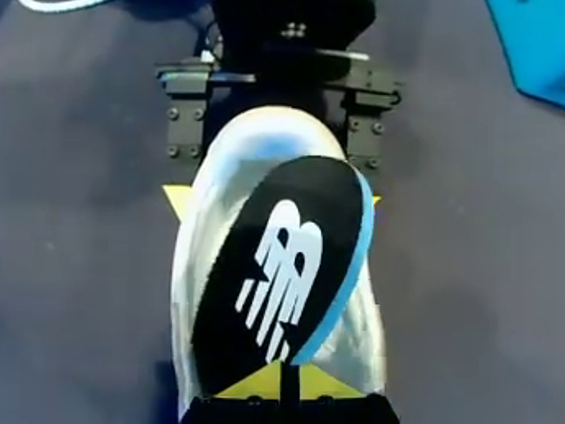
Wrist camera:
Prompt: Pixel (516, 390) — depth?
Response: 22.3 cm, roughly.

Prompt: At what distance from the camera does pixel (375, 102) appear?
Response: About 17.6 cm from the camera.

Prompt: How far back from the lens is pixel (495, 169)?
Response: Close to 25.4 cm.

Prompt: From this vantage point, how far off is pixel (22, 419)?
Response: Pixel (22, 419) sits about 18.9 cm away.

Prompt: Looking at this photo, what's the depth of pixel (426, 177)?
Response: 24.7 cm from the camera.

